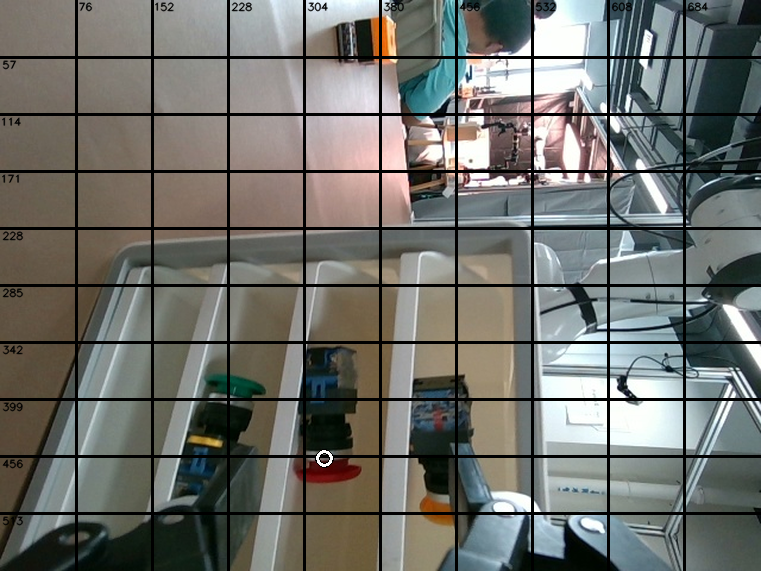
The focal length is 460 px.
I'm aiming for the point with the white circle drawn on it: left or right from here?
Left
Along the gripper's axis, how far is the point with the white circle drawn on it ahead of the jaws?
About 9.3 cm
